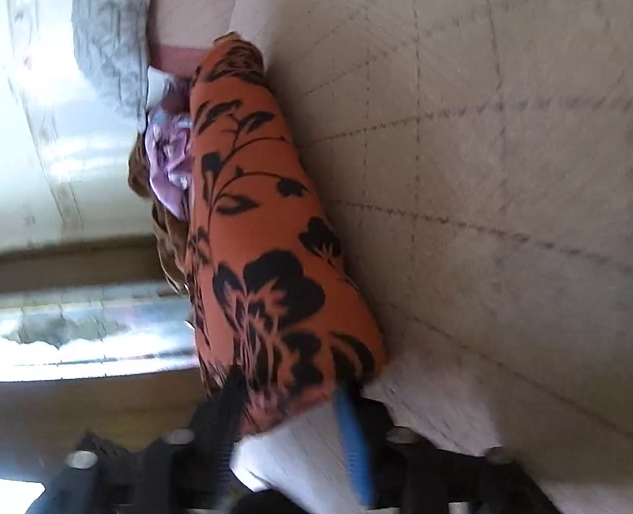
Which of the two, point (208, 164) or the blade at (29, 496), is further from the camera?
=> I'd need a view that shows the blade, and this one doesn't.
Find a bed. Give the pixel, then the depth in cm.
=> (496, 121), 7 cm
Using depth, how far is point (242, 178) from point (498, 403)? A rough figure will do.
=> That's roughly 13 cm.
